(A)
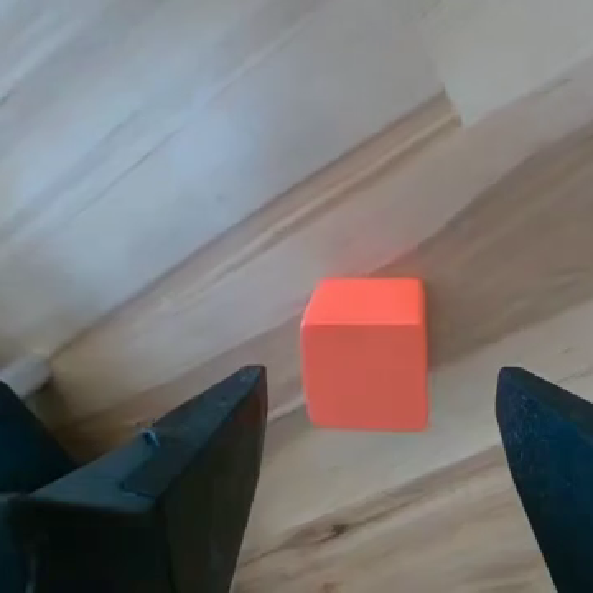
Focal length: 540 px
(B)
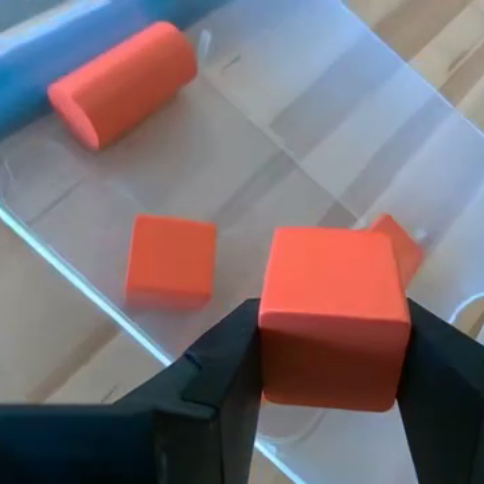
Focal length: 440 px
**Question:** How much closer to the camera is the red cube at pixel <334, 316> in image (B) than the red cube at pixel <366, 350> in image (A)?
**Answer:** 1.6 inches

